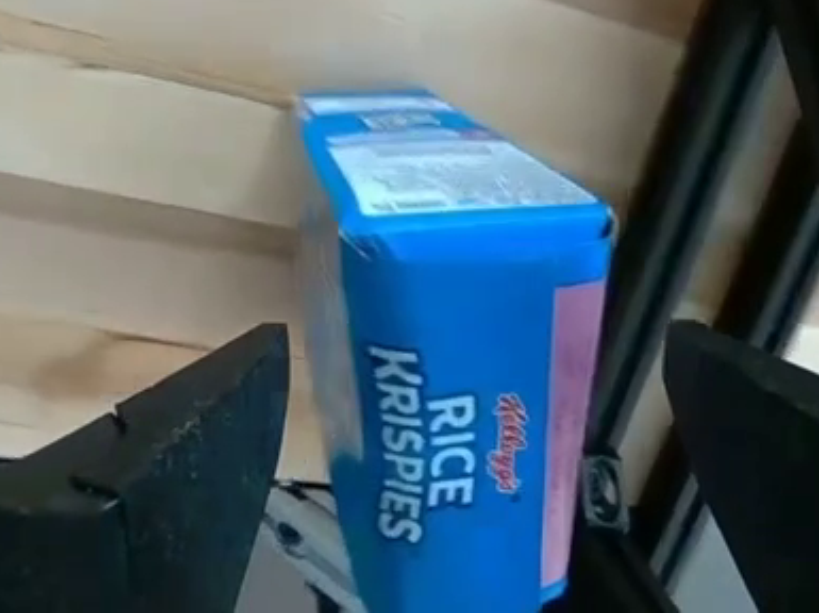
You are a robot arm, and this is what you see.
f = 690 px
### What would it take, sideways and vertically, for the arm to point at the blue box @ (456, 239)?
0.006 m to the left and 0.021 m up

